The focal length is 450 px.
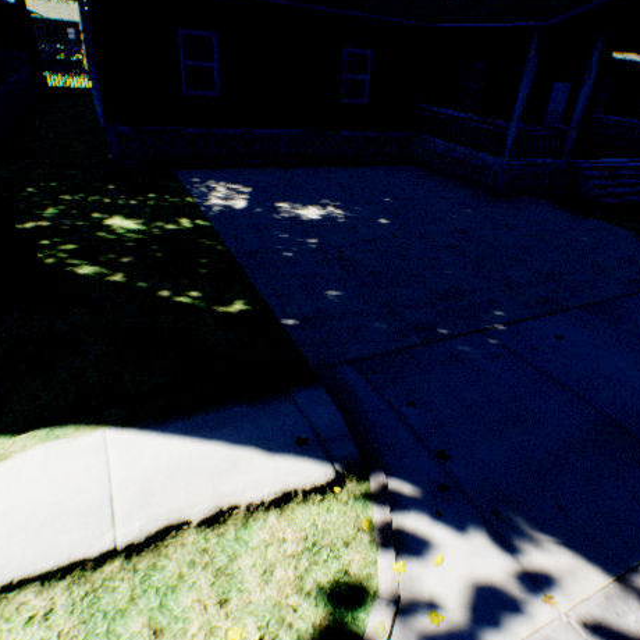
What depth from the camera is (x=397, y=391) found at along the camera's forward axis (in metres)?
4.97

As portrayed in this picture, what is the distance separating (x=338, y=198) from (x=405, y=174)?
167 inches

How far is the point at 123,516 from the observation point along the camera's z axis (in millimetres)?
3495

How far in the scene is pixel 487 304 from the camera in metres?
7.01

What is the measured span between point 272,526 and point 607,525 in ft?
9.11

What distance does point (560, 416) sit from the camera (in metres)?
4.71

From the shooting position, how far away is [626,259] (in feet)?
30.1

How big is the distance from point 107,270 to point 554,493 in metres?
6.77

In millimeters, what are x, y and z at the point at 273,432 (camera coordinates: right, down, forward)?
(-430, 1054, 4300)

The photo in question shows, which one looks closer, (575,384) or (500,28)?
(575,384)

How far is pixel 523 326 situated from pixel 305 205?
6.35 meters

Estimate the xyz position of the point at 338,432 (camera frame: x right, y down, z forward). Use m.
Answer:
(0.19, 1.07, 4.33)

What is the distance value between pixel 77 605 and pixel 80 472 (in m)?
1.11

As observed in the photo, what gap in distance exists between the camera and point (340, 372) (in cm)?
528

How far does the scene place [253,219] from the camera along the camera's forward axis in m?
9.80

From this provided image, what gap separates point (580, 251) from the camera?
944cm

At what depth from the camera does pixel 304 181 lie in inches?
510

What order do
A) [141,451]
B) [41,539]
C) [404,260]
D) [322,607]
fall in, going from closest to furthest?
[322,607]
[41,539]
[141,451]
[404,260]

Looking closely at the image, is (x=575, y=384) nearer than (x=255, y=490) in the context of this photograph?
No

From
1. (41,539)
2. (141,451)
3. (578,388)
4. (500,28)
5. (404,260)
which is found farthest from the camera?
(500,28)

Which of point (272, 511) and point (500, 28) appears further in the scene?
point (500, 28)

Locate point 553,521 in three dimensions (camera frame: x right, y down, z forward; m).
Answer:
(1.95, 1.67, 3.66)

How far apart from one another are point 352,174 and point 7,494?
41.5 feet
